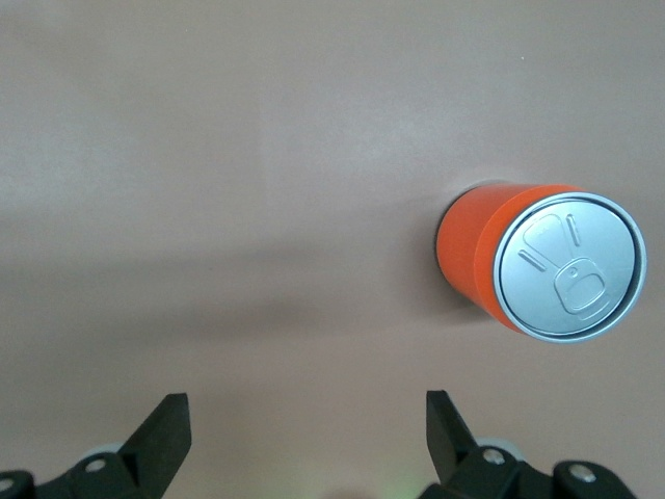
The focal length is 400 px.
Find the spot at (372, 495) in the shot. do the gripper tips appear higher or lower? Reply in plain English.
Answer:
The gripper tips are higher in the shot.
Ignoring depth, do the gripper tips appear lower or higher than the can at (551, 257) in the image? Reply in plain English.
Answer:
The gripper tips are lower in the image.
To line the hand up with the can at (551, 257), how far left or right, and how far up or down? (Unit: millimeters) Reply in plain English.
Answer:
242 mm right and 23 mm up to line up with the can at (551, 257).
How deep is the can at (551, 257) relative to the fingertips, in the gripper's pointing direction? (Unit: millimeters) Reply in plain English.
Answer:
Looks like 261 mm.
